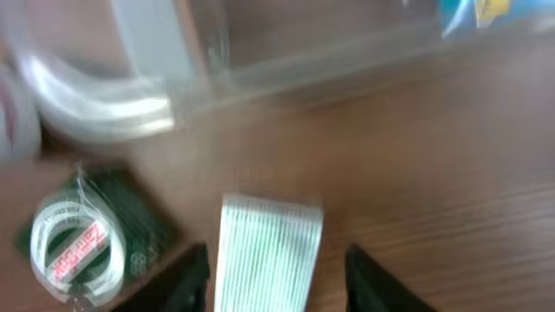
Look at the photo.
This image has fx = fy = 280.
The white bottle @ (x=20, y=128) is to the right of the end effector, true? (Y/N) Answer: N.
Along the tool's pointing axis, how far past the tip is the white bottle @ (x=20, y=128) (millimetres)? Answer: 91 millimetres along the approach axis.
